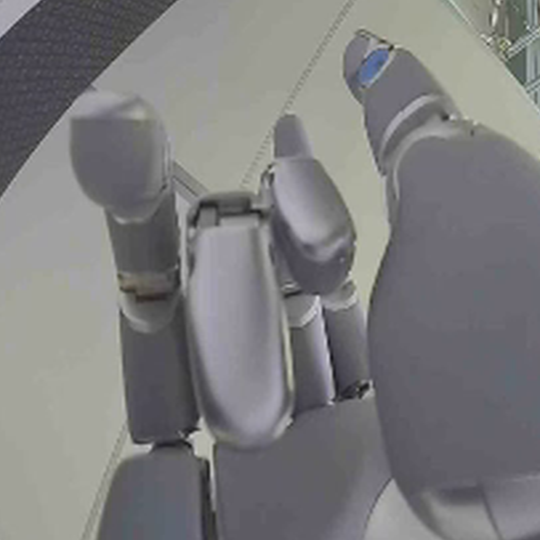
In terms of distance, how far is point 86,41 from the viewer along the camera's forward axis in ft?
0.900

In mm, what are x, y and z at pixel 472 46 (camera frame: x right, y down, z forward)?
(711, -653, 1051)

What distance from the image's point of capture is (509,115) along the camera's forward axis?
1.097m

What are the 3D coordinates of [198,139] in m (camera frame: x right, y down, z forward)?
(-0.237, -0.317, 1.129)

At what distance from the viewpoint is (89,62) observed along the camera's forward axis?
30.2 centimetres

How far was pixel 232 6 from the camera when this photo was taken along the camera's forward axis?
3.371ft

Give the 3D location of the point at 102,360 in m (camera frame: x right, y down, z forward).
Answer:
(-0.518, 0.228, 1.092)

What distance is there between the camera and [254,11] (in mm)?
1050

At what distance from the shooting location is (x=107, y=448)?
3.661 feet

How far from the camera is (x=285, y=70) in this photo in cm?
114.4

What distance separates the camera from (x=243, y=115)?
1.153 metres

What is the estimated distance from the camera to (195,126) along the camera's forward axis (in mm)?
1111

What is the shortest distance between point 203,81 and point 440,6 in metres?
0.853
